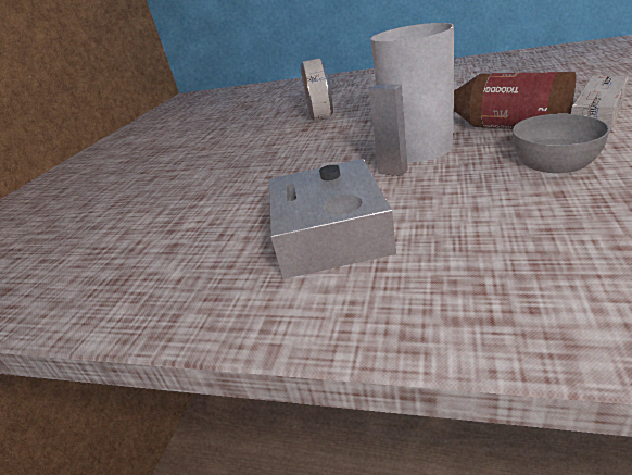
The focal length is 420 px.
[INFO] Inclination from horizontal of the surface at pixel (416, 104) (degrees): 89
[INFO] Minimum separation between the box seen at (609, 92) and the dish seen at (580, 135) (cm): 3
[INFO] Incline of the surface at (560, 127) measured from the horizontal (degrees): 78
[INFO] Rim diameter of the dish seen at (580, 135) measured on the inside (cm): 8
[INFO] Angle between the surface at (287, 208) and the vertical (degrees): 90
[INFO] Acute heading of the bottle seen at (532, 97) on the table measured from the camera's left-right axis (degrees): 36
